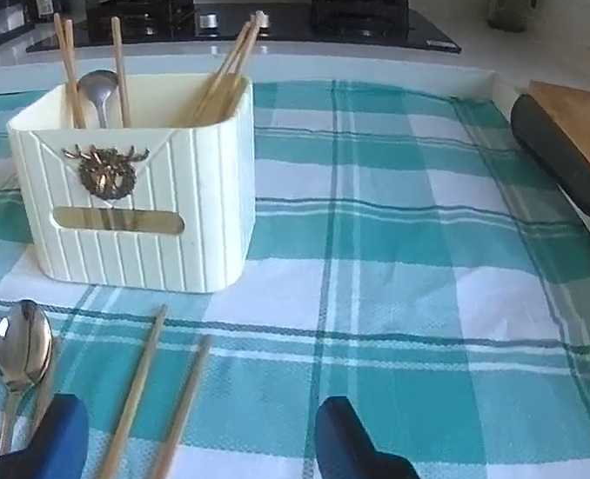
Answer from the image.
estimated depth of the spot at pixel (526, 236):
453 mm
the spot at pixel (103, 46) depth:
825 mm
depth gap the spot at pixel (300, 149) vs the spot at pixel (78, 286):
211 mm
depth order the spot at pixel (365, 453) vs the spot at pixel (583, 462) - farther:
the spot at pixel (583, 462)
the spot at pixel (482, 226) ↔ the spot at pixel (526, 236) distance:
43 mm
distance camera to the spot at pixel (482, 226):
460 mm
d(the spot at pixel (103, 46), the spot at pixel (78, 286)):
601 mm
